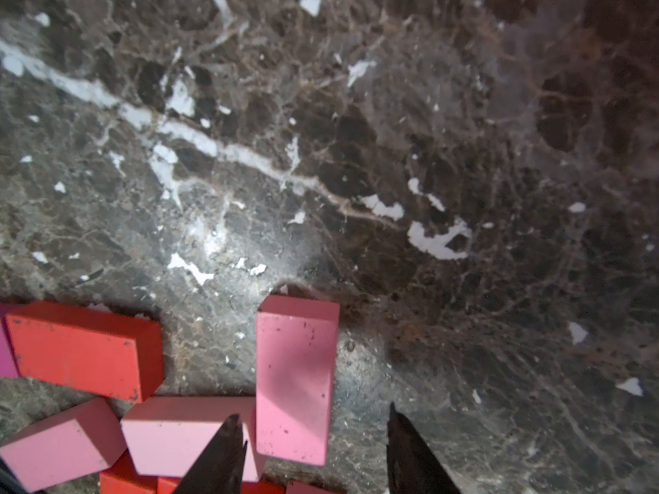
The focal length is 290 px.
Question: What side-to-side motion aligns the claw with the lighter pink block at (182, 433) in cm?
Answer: 5.6 cm to the left.

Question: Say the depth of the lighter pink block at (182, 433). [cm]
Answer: 12.2 cm or so.

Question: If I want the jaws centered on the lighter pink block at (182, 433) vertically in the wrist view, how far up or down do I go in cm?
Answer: 2.7 cm down relative to the gripper axis.

